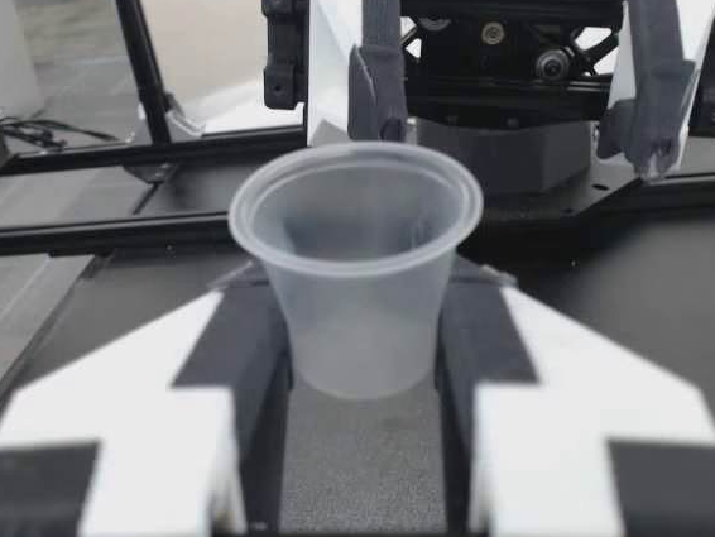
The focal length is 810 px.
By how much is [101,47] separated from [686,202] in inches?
119.83

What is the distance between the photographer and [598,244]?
54.4cm

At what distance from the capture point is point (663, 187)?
0.575 meters

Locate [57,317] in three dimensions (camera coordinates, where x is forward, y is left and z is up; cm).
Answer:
(55.3, 20.7, -3.4)

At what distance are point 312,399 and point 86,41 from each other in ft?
10.203

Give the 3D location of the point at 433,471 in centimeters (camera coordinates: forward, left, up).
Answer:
(37.7, -3.6, -9.6)

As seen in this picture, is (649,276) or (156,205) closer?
(649,276)

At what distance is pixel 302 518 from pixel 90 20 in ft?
10.408

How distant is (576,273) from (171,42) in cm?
51.9

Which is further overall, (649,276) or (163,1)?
(163,1)

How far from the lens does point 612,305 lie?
1.567 feet

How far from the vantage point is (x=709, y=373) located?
0.413m

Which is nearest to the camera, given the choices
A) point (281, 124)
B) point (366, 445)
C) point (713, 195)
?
point (366, 445)

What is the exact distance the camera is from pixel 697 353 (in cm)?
42.8

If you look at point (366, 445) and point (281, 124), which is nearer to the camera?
point (366, 445)

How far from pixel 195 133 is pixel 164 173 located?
0.060 meters

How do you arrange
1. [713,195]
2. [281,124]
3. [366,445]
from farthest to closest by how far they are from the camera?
[281,124], [713,195], [366,445]

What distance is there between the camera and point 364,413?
420 millimetres

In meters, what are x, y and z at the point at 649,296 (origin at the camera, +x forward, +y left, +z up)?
(0.481, -0.175, -0.017)

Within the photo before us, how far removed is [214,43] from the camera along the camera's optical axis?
2.745 ft

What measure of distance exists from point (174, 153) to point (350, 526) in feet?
1.677

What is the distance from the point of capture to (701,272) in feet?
1.631

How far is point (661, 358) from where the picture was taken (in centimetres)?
42.8
